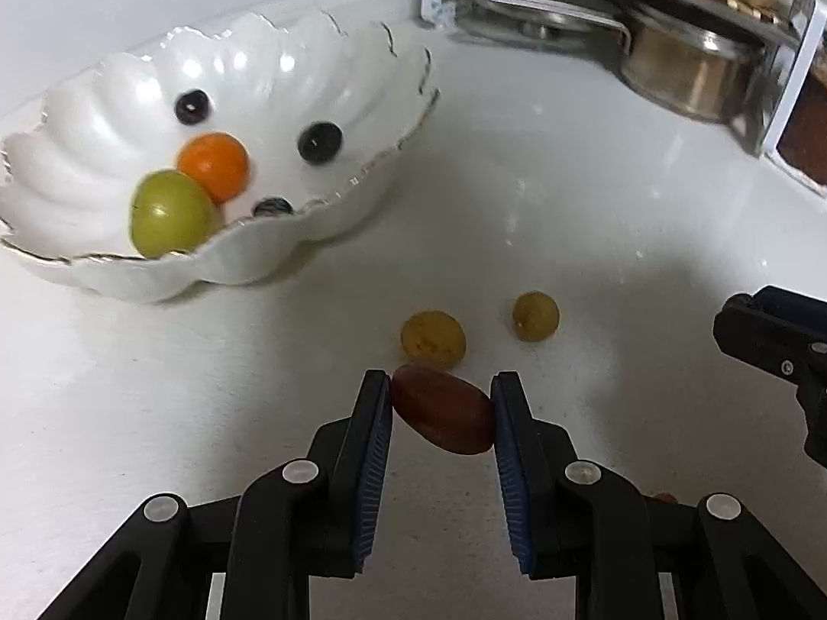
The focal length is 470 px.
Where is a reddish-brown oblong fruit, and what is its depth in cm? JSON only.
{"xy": [447, 409], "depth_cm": 11.4}
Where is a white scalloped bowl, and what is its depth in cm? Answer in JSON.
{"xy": [108, 127], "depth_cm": 27.7}
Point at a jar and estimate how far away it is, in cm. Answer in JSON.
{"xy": [817, 127], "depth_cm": 32.2}
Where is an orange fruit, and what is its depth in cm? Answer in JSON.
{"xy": [214, 161], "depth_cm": 23.8}
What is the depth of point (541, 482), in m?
0.075
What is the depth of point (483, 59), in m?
0.448
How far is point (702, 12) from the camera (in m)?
0.349
